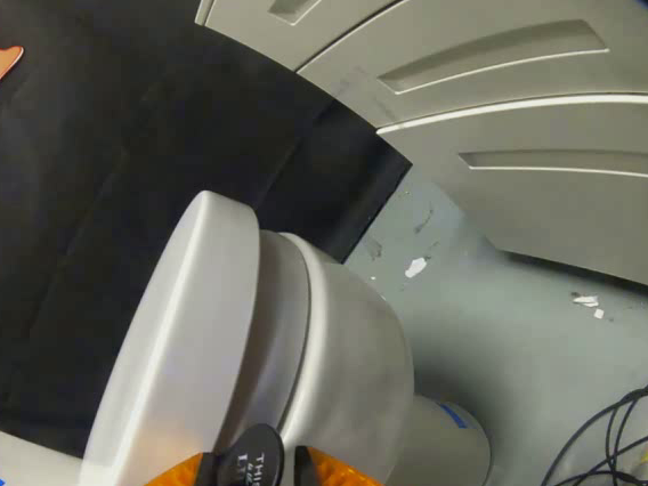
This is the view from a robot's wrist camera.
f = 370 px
How far back from the lens is point (x=48, y=438)?
It's about 87.6 centimetres away.
How far does point (x=461, y=94) lie from the point of view of this shot?
It's about 30.3 centimetres away.
Report the point-to-point distance between point (x=416, y=73) and point (x=461, y=94).
About 4.4 centimetres apart.
Quick one: depth of point (x=148, y=240)?
Looks like 93.5 centimetres.
Which is nearest the camera out of point (x=406, y=262) and point (x=5, y=439)?
Point (x=5, y=439), I think.
As seen in the photo, which lies farther from the camera: point (x=325, y=69) or point (x=416, y=73)?
Probably point (x=325, y=69).
Kindly provide the distance between point (x=48, y=438) and point (x=5, y=439).
approx 81.7 centimetres
